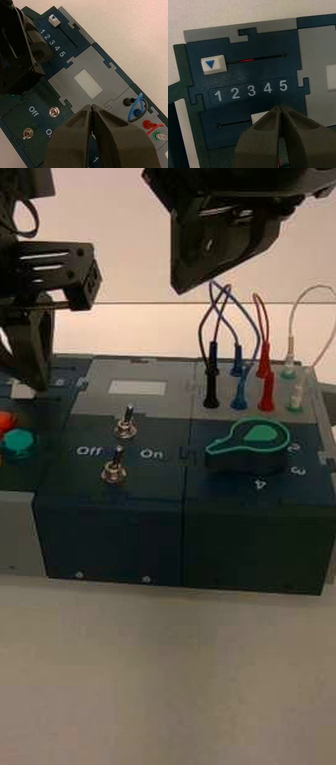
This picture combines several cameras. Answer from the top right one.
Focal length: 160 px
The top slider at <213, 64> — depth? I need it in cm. 13.1 centimeters
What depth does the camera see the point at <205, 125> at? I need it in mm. 153 millimeters
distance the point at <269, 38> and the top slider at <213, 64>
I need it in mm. 54 millimeters
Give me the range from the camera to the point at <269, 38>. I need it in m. 0.144 meters
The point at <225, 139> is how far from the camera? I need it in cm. 15.5 centimeters
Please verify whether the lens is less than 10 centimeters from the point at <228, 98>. No
